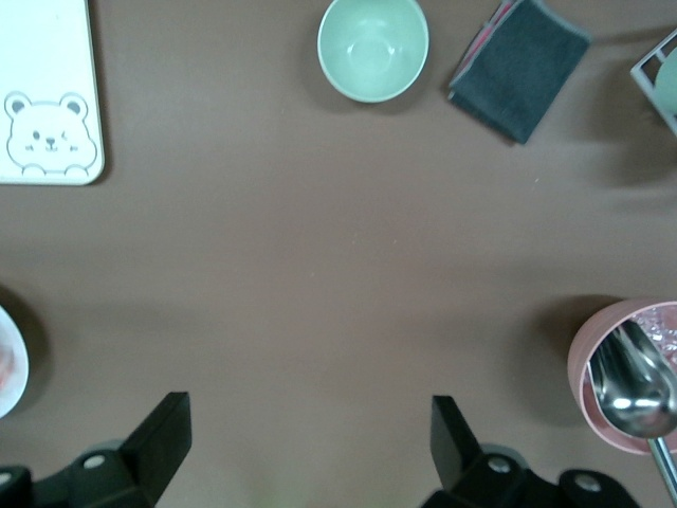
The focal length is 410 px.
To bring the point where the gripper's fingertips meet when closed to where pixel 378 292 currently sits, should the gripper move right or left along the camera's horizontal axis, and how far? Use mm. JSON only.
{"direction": "right", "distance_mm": 61}

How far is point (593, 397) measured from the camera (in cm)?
50.7

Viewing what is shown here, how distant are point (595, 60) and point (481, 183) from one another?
19.4cm

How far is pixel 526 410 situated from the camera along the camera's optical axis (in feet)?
1.917

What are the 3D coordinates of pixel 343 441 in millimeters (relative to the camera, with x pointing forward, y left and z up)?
(601, -3, -274)

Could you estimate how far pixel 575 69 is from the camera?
1.611 feet

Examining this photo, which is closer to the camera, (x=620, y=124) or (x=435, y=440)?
(x=435, y=440)

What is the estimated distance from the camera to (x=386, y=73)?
483mm

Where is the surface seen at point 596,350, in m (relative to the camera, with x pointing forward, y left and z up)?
(0.514, -0.323, -0.121)

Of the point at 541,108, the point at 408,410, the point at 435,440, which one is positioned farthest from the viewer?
the point at 408,410

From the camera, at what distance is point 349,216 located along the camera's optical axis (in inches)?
21.00

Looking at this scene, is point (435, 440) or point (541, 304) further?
point (541, 304)

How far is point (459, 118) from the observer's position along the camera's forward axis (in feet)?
1.658

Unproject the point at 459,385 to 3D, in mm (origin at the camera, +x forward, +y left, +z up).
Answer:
(579, -168, -185)

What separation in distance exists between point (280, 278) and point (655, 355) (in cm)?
48.2

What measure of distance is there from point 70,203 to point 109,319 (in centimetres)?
16.4

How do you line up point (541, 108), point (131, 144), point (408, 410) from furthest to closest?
point (408, 410)
point (131, 144)
point (541, 108)

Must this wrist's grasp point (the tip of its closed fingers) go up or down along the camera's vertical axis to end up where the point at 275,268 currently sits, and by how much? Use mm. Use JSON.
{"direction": "up", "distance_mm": 43}

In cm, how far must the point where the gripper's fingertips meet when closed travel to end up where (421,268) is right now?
40.2

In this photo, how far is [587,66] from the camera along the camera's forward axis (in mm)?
490

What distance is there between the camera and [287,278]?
0.552m

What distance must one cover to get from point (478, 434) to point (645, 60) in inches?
20.91

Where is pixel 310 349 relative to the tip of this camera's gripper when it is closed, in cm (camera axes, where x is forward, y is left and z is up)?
(40.9, 3.2, -7.2)

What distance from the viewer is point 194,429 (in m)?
0.602

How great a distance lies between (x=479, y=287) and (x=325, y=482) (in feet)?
1.221

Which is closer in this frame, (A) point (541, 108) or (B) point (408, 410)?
(A) point (541, 108)

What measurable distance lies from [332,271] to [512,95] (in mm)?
308
